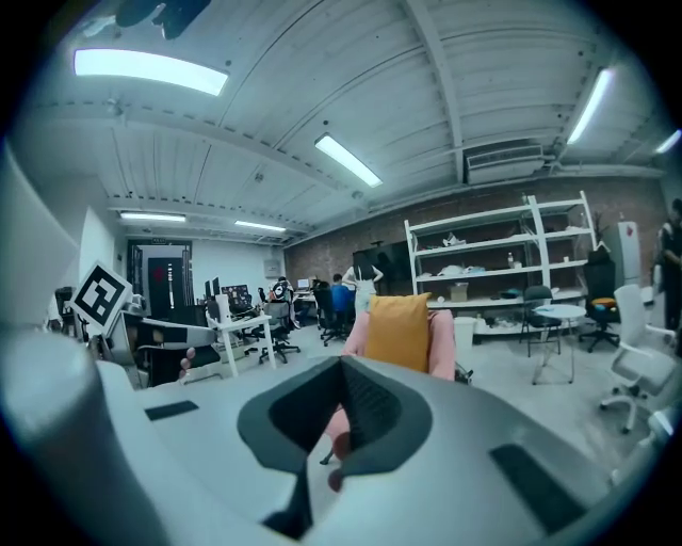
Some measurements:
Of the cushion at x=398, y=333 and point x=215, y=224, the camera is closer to the cushion at x=398, y=333.
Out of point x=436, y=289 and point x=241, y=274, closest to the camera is point x=436, y=289.
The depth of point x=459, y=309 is 8 ft.
